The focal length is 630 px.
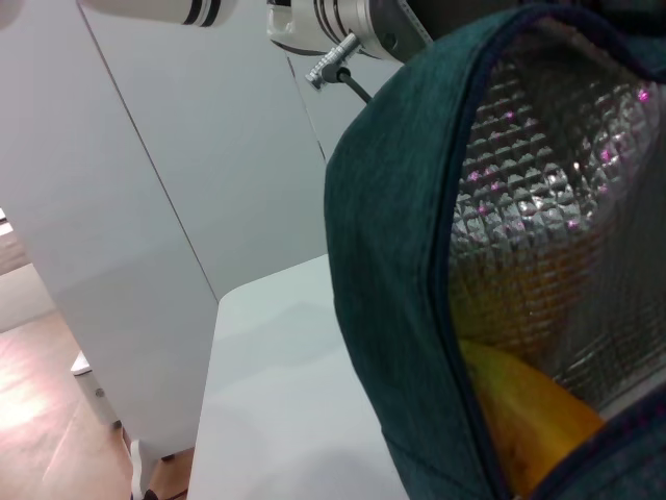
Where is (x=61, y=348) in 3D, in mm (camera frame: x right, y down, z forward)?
(-1252, 431, 2860)

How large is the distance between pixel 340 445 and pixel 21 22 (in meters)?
1.334

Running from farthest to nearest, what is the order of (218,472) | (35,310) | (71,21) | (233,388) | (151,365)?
(35,310)
(151,365)
(71,21)
(233,388)
(218,472)

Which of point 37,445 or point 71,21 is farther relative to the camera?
point 37,445

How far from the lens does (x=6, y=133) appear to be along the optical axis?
56.38 inches

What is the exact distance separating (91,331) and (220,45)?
2.598 feet

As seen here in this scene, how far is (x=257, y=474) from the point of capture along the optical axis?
0.372 m

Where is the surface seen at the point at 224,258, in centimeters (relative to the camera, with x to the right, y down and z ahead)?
(-28.3, 1.5, 153.5)

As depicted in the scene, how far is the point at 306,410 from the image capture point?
421mm

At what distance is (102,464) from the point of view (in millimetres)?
1897

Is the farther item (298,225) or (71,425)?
(71,425)

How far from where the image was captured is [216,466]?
0.393 m

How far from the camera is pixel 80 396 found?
236.9cm

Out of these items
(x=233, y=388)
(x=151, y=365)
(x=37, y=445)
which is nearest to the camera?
(x=233, y=388)

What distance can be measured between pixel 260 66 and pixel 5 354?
2358 mm

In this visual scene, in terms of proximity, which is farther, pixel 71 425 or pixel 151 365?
pixel 71 425

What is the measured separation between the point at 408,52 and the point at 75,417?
2.208 meters

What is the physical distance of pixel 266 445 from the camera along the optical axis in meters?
0.398

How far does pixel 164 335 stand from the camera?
1.620 meters

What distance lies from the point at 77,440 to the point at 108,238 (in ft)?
2.972

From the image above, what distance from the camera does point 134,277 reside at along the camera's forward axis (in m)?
1.558

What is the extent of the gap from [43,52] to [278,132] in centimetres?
52.9

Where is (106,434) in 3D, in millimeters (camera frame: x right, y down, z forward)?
(-752, 587, 2047)
